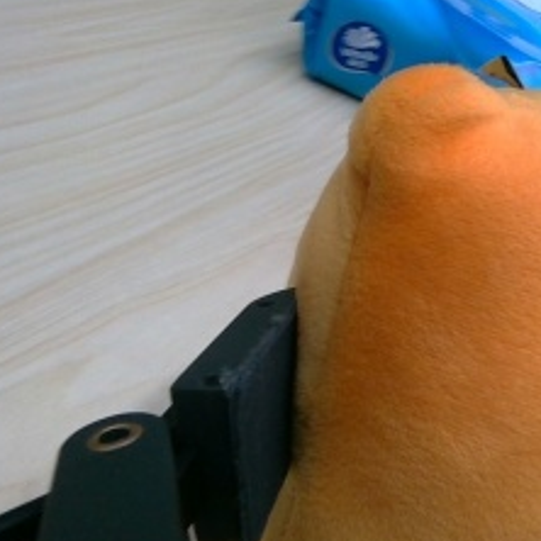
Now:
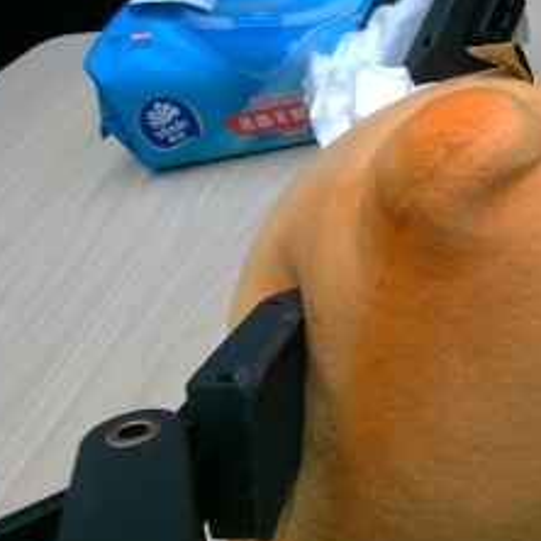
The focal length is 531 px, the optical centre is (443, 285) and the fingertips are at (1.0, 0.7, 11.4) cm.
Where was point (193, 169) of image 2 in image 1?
[345, 97]
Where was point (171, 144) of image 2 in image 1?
[346, 66]
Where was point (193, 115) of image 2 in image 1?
[386, 57]
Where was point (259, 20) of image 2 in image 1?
[490, 25]
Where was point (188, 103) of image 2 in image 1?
[392, 45]
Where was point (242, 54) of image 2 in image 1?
[464, 40]
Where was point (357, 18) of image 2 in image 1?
out of view
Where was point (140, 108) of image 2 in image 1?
[347, 20]
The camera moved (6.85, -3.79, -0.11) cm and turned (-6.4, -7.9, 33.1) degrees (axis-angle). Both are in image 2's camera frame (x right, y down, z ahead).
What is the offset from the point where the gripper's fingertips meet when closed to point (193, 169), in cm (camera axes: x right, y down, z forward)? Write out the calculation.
Same point in image 1: (345, 97)
Lens distortion: small
Corrected for the turn = (345, 97) rotated by (6.4, 7.9, -33.1) degrees = (309, 103)
Parallax in x = 309 - 193 = 116 px
Pixels from centre = 309 - 443 = -134 px
Depth = (focal length · move right - pixels from centre · move ahead) / parallax = (531 · 6.85 - (-134) · (-0.11)) / 116 = (3637.35 - 14.74) / 116 = 3622.61 / 116 = 31.2 cm
Right of the camera = (x - centre x) · depth / focal length = (193 - 443) · 31.2 / 531 = -14.7 cm
Down from the camera = (y - centre y) · depth / focal length = (169 - 285) · 31.2 / 531 = -6.8 cm
From the fingertips = (right, down, depth) - fingertips = (-14.7, -6.8, 31.2) - (1.0, 0.7, 11.4) = (-15.7, -7.5, 19.8) cm
Would closing now pinch that exact spot? no
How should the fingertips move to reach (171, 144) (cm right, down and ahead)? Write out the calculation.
Same point in image 1: (346, 66)
Lens distortion: small
Corrected for the turn = (346, 66) rotated by (6.4, 7.9, -33.1) degrees = (292, 76)
Parallax in x = 292 - 171 = 121 px
Pixels from centre = 292 - 443 = -151 px
Depth = (focal length · move right - pixels from centre · move ahead) / parallax = (531 · 6.85 - (-151) · (-0.11)) / 121 = (3637.35 - 16.61) / 121 = 3620.74 / 121 = 29.9 cm
Right of the camera = (x - centre x) · depth / focal length = (171 - 443) · 29.9 / 531 = -15.3 cm
Down from the camera = (y - centre y) · depth / focal length = (144 - 285) · 29.9 / 531 = -7.9 cm
From the fingertips = (right, down, depth) - fingertips = (-15.3, -7.9, 29.9) - (1.0, 0.7, 11.4) = (-16.3, -8.6, 18.5) cm
Would closing now pinch that exact spot? no
